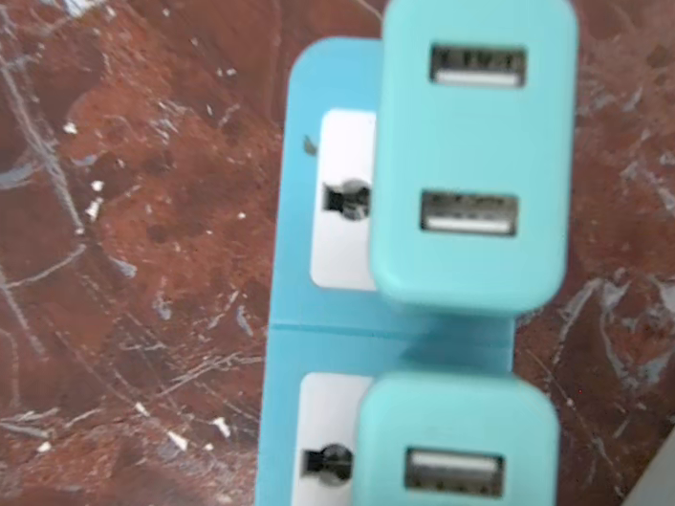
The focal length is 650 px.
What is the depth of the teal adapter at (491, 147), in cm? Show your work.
True size ≈ 2.5 cm
Opposite edges: (375, 141), (571, 152)
Size in pixels = √((571 - 375)² + (152 - 141)²) = 196 px
Distance = focal length · true size / size in pixels = 650 · 2.5 / 196 = 8.3 cm
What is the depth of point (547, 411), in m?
0.08
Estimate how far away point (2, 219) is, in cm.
16.4
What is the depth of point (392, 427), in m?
0.08
